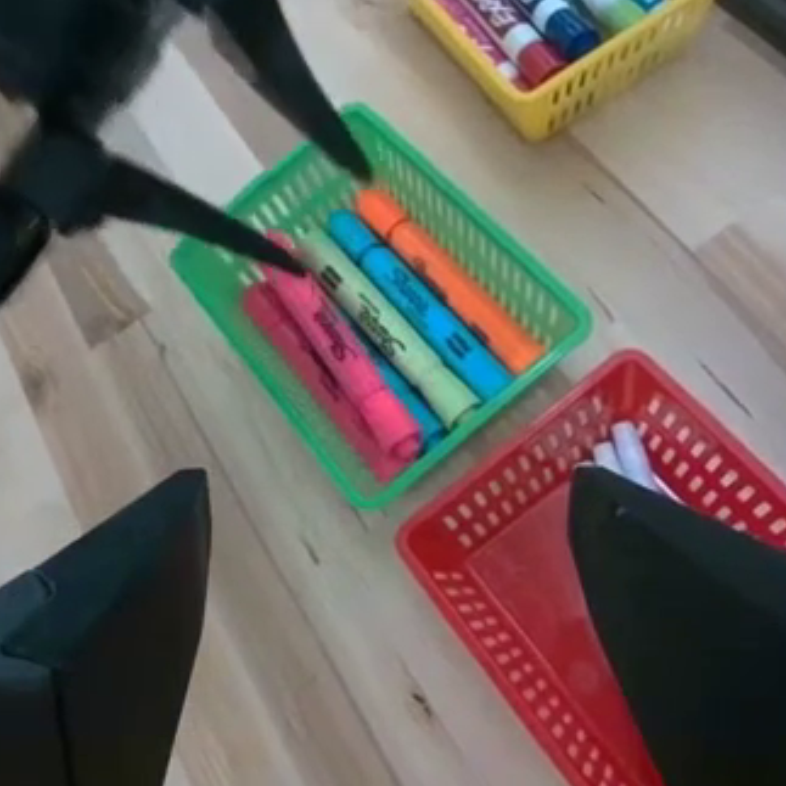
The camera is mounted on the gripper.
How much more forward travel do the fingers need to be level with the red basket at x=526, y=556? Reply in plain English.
Close to 6.9 inches.
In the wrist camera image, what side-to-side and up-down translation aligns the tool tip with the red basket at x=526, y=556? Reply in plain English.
That's 2.9 inches right and 5.2 inches down.
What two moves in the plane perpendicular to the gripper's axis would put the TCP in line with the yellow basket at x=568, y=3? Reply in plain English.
Translate 4.3 inches right and 3.3 inches up.
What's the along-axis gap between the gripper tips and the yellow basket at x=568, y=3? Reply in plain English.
Roughly 12.3 inches.
